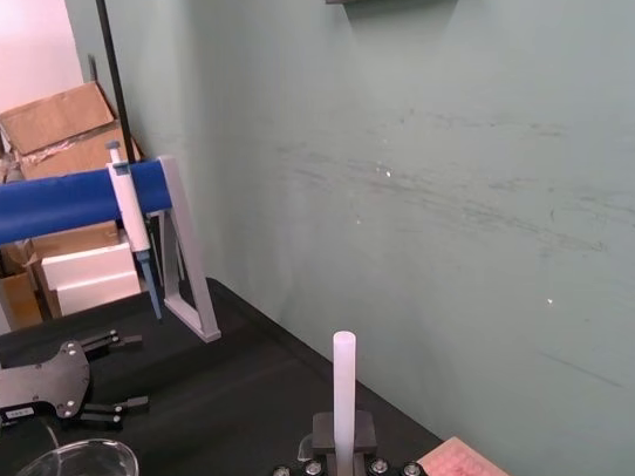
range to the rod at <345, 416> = 0.15 m
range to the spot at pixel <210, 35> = 1.24 m
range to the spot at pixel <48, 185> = 0.57 m
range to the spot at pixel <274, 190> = 1.18 m
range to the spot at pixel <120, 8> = 1.72 m
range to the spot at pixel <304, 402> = 0.56 m
